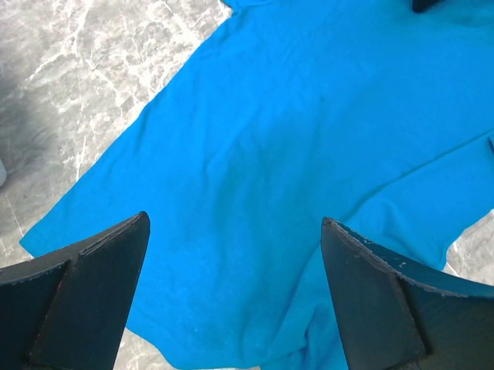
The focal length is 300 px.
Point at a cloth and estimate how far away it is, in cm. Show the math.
Pixel: (345, 111)
Endpoints: (186, 62), (410, 257)
Span in the image = sqrt((410 - 186)^2 + (257 - 62)^2) = 297 px
Physical span: about 34.5 cm
Depth = focal length * physical span / span in the image = 300 * 34.5 / 297 = 34.8 cm
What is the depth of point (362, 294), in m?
0.096
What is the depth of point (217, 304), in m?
0.306
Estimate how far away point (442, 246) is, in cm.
31.8
